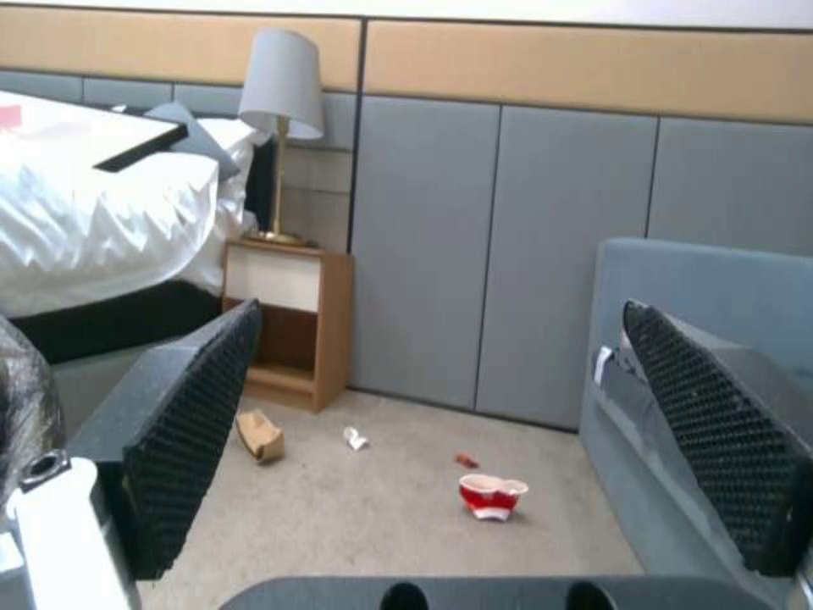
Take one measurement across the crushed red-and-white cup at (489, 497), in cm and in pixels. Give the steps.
True size ≈ 13.9 cm
Edges: (460, 492), (518, 503)
Size in the image = √((518 - 460)² + (503 - 492)²) = 59 px
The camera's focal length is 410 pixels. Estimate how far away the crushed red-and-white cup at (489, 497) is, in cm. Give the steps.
Distance = focal length · true size / size in the image = 410 · 13.9 / 59 = 96.6 cm
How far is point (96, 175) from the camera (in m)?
1.023
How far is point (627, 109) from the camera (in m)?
1.492
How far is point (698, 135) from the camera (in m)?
1.431
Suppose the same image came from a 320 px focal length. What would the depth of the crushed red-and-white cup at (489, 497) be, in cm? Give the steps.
Distance = focal length · true size / size in the image = 320 · 13.9 / 59 = 75.4 cm
